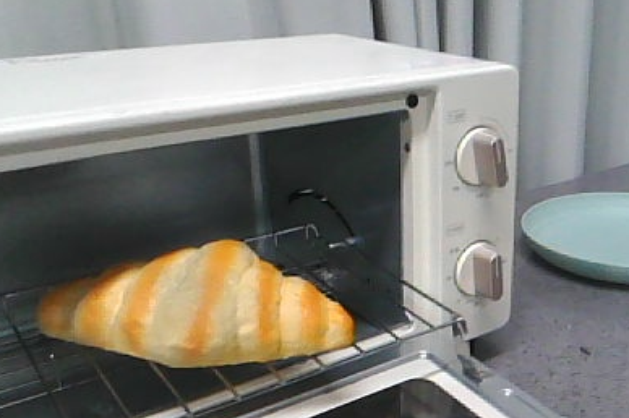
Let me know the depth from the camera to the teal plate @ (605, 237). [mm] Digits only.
747
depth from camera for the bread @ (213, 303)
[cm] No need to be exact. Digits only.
38
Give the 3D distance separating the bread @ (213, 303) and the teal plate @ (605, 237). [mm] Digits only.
452
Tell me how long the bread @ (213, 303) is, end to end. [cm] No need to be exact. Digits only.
15
